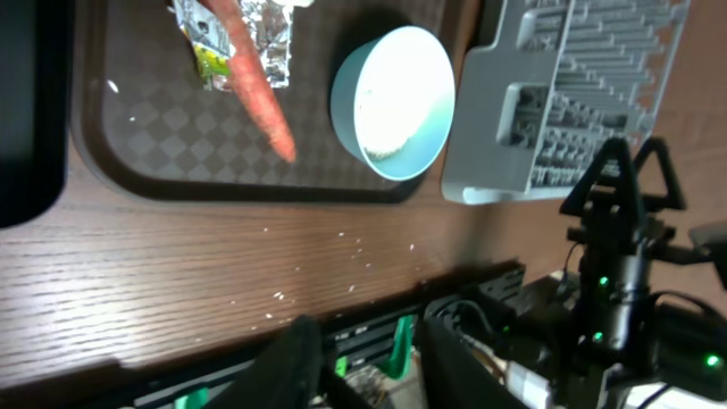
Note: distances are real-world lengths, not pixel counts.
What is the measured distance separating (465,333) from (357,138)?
1.106 feet

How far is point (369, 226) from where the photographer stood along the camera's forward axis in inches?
14.70

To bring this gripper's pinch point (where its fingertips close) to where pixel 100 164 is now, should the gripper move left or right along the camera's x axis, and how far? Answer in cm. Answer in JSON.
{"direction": "left", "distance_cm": 14.3}

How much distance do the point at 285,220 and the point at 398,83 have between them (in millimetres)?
155

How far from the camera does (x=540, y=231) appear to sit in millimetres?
696

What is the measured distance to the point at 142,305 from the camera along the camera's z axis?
0.244m

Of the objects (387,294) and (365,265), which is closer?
(365,265)

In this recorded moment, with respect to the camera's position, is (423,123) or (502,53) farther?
(502,53)

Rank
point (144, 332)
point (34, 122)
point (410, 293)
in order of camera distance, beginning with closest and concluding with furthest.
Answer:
point (34, 122)
point (144, 332)
point (410, 293)

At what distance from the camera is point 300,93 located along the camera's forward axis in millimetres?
279

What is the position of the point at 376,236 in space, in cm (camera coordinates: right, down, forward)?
(1.0, 3.3, 38.4)

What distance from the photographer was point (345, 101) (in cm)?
27.4

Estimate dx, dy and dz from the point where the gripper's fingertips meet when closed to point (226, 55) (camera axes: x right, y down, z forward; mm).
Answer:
(-73, -113, 99)

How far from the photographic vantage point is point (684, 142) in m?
0.769

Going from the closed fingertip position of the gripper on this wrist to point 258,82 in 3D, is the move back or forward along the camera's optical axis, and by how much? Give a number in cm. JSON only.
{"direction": "forward", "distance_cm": 13.6}

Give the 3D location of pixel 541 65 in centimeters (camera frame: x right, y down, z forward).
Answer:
(16.7, -13.4, 35.1)

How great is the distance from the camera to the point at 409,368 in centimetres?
43.0

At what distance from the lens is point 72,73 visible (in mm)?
175

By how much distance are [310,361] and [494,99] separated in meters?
0.364

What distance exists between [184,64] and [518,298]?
63.6cm

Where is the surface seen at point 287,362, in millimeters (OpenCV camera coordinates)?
(-14, 29, 67)

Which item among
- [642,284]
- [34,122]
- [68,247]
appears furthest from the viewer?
[642,284]

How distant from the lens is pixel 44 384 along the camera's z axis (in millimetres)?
218

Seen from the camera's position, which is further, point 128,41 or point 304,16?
point 304,16

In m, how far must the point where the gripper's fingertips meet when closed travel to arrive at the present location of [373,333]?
0.313

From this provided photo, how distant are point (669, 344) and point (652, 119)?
1.610 ft
